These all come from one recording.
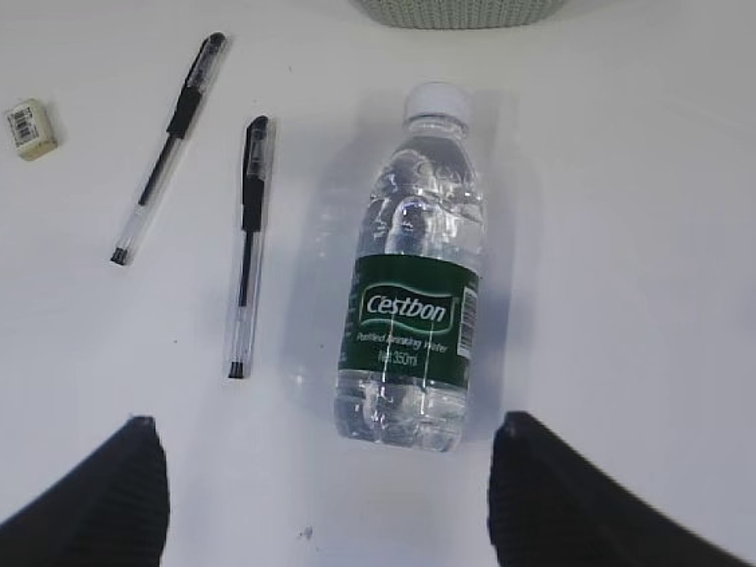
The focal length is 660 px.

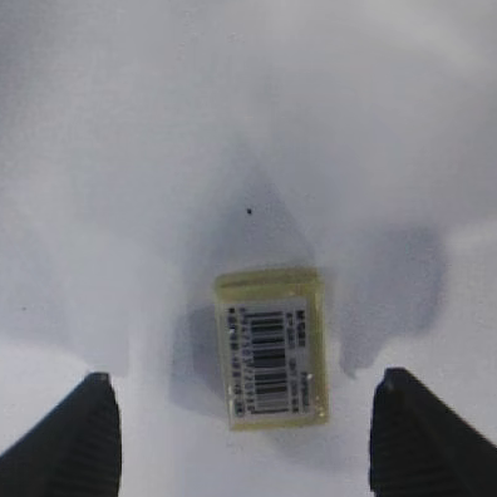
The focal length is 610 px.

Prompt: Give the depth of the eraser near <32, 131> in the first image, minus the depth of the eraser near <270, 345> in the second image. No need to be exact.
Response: 27 centimetres.

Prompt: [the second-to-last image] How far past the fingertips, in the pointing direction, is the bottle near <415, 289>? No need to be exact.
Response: About 16 centimetres.

